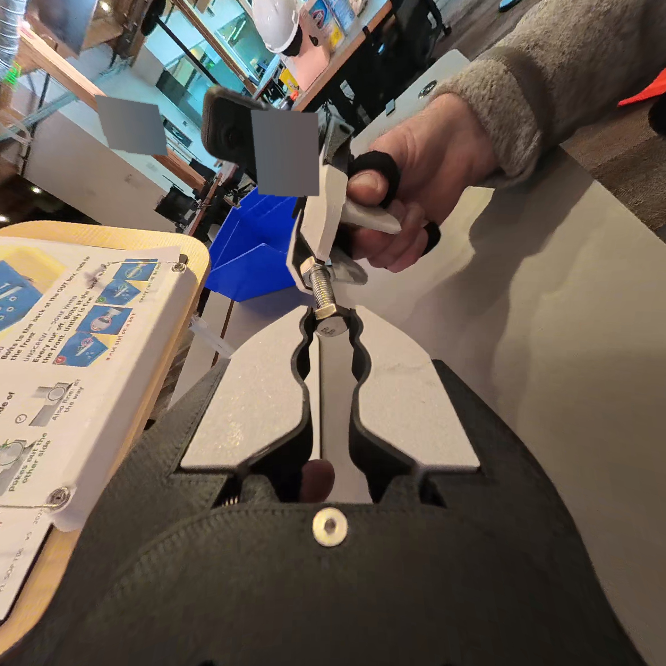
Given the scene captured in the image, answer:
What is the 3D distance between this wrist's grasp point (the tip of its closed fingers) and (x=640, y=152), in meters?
1.501

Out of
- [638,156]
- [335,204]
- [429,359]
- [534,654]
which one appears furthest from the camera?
[638,156]

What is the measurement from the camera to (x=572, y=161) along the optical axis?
0.796ft

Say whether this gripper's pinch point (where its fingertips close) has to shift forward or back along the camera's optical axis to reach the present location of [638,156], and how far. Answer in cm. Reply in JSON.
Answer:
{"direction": "forward", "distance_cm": 83.8}

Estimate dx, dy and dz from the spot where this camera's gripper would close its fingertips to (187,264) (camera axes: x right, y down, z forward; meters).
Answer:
(-0.156, -0.063, 0.157)

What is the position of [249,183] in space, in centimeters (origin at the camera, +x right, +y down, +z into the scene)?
(-135.4, -243.4, 455.5)

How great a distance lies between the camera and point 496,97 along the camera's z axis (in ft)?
0.668

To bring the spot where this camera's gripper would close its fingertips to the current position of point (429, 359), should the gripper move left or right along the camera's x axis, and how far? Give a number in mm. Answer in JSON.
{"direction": "right", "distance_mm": 32}

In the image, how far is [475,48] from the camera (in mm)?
2055

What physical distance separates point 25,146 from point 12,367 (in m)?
7.841

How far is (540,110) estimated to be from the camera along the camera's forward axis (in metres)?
0.212

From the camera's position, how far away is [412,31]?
153.0 centimetres

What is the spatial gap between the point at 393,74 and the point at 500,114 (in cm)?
198.9

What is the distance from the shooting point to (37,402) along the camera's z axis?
20.5 centimetres

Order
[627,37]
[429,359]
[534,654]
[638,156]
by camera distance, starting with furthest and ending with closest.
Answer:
[638,156]
[627,37]
[429,359]
[534,654]

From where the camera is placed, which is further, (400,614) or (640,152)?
(640,152)

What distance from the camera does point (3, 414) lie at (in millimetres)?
199

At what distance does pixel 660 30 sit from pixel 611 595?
1.183ft

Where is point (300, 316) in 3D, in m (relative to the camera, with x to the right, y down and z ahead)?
(-0.014, -0.007, 0.117)

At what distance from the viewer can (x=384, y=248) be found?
0.217 meters

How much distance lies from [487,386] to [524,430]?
0.037 m

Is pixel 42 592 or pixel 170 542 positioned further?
pixel 42 592

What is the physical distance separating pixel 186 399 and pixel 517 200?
0.316 meters

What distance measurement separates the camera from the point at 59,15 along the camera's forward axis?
3064mm

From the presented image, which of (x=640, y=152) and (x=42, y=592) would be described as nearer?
(x=42, y=592)

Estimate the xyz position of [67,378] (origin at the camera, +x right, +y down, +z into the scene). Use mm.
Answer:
(-206, 35, 217)

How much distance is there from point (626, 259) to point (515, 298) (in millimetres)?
65
